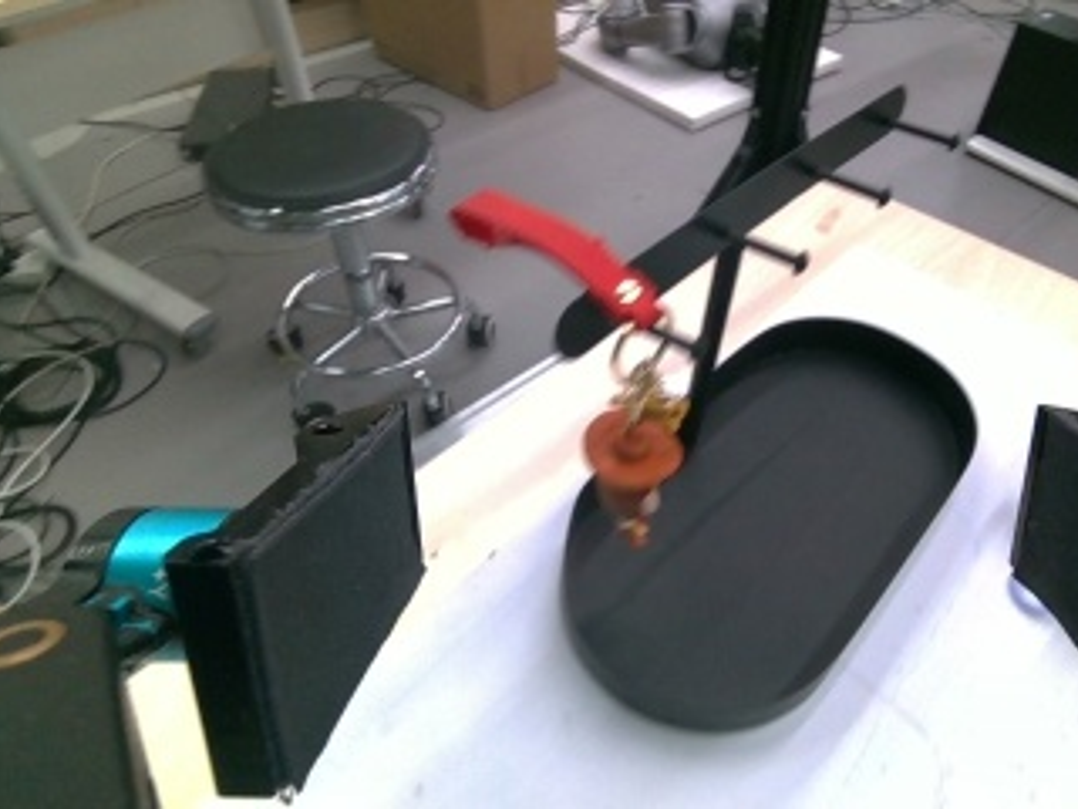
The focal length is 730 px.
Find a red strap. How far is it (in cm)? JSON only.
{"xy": [496, 220], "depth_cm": 26.4}
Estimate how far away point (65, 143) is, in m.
1.805
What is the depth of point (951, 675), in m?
0.360
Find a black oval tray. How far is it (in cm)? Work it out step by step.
Position in the image: (715, 615)
Edge pixels: (696, 450), (865, 619)
Span in pixels = √((865 − 696)² + (619 − 450)²) = 239 px
Real span ≈ 13.5 cm
Depth = focal length × real span / span in pixels = 730 × 13.5 / 239 = 41.2 cm
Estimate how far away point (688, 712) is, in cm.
32.3
